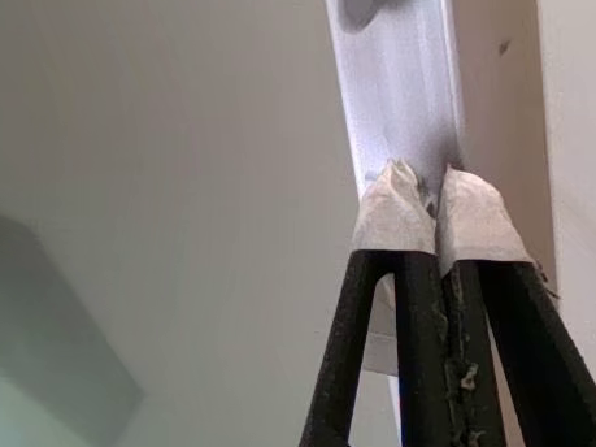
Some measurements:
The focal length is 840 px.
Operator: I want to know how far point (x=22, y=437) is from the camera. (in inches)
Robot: about 23.9in
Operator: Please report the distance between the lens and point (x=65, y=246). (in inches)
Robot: about 19.5in
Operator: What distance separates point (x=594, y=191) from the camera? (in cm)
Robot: about 38.7cm
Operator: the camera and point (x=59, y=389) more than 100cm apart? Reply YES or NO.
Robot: NO
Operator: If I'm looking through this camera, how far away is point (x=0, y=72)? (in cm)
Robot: about 46.6cm
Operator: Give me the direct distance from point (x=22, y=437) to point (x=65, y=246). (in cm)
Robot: about 18.8cm
